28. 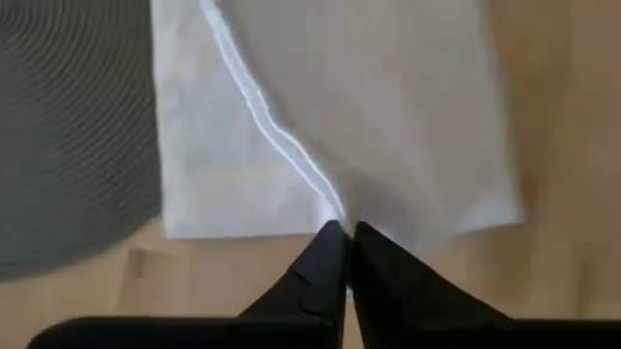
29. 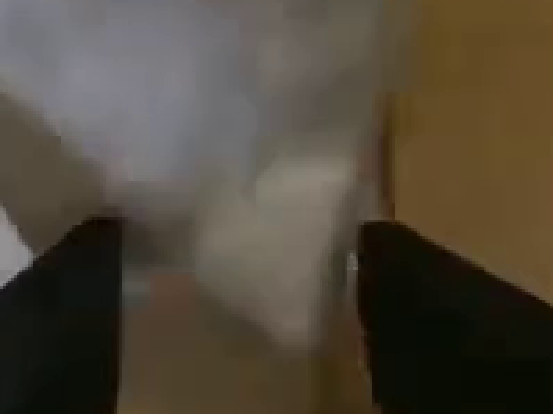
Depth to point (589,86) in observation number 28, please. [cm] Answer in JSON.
{"value_cm": 26.7}
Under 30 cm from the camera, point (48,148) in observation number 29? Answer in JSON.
{"value": true}
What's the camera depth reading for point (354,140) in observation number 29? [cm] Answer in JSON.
{"value_cm": 12.7}
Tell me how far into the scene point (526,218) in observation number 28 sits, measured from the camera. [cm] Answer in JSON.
{"value_cm": 26.0}
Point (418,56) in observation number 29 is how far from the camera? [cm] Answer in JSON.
{"value_cm": 13.6}
